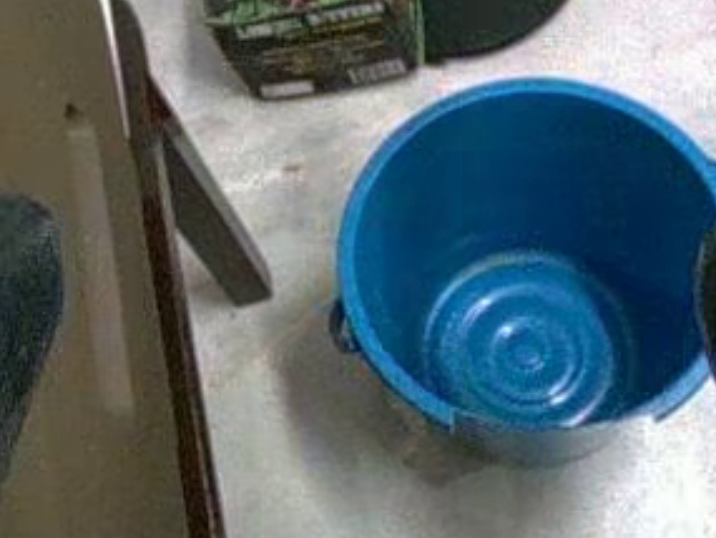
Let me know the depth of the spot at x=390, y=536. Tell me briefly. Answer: About 86.9 cm.
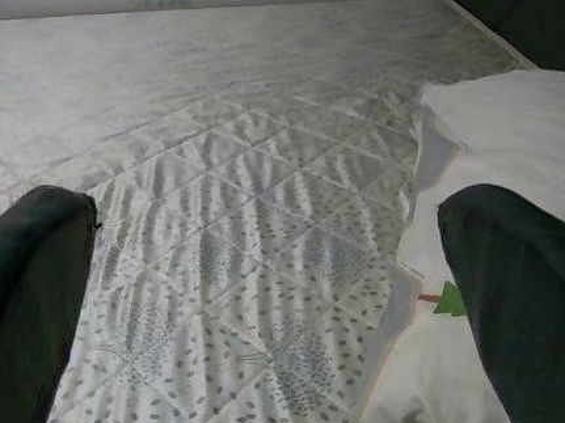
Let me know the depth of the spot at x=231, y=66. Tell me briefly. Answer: About 104.8 cm.
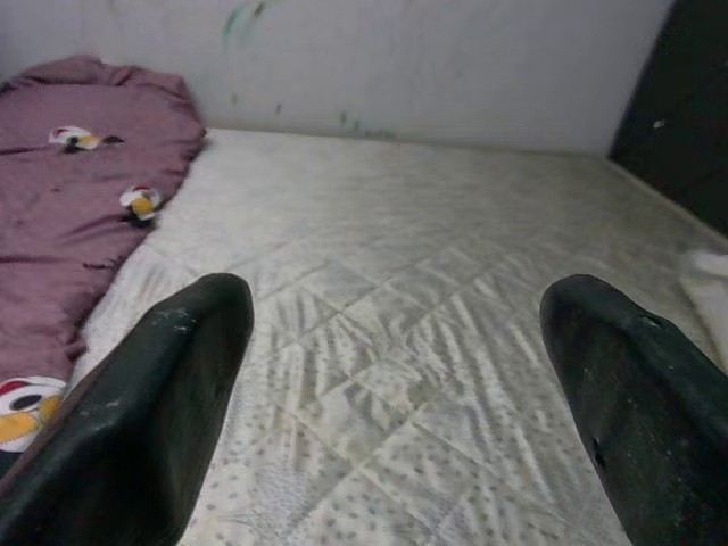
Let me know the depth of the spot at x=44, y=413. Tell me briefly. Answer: About 46.0 cm.
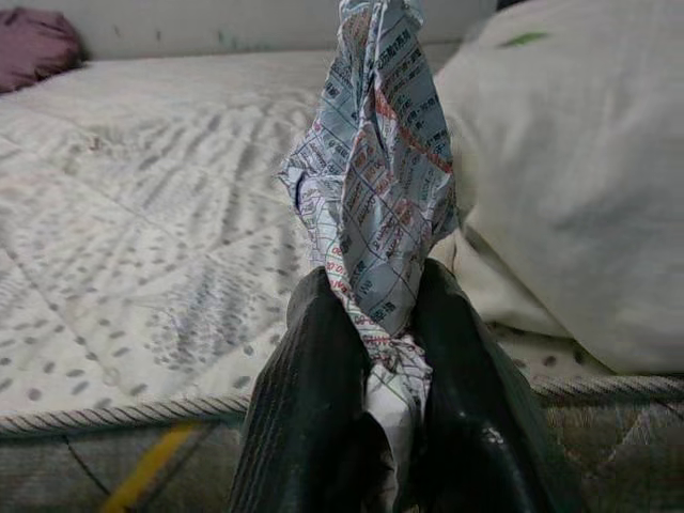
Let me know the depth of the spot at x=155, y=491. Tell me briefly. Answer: About 20.5 cm.
